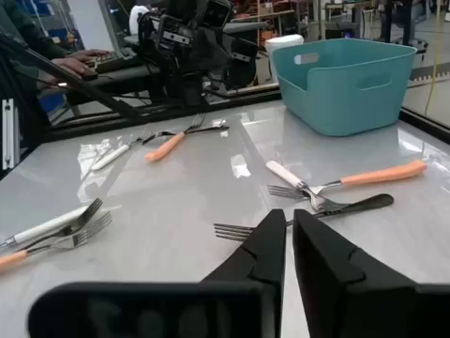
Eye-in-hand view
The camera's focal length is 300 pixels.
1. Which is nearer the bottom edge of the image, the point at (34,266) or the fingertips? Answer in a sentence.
The point at (34,266) is nearer the bottom of the image than the fingertips.
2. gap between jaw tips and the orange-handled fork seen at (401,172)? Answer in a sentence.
From the fingertips, the distance to the orange-handled fork seen at (401,172) comes to 32.8 centimetres.
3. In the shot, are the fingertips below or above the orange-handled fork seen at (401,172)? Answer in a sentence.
The fingertips appear below the orange-handled fork seen at (401,172) in the shot.
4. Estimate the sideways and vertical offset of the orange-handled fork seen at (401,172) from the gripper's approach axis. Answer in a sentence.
It's 17.3 centimetres right and 8.0 centimetres down in the gripper's frame.
